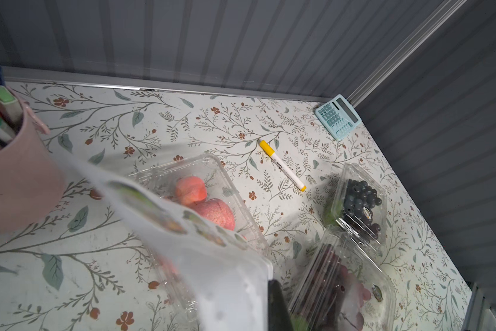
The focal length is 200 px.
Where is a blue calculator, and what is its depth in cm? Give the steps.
Location: (336, 114)
Edge pixels: (327, 102), (350, 131)
Apparent size = sqrt((350 - 327)^2 + (131 - 102)^2) = 37 px
Physical size ≈ 11.8 cm
Distance from the camera = focal length * physical size / apparent size = 200 * 11.8 / 37 = 63.8 cm
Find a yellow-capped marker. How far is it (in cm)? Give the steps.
Location: (279, 161)
Edge pixels: (260, 140), (304, 190)
Apparent size = sqrt((304 - 260)^2 + (190 - 140)^2) = 67 px
Physical size ≈ 14.2 cm
Distance from the camera = focal length * physical size / apparent size = 200 * 14.2 / 67 = 42.4 cm
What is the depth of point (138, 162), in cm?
30.5
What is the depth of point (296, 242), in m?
0.382
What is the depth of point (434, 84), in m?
0.653
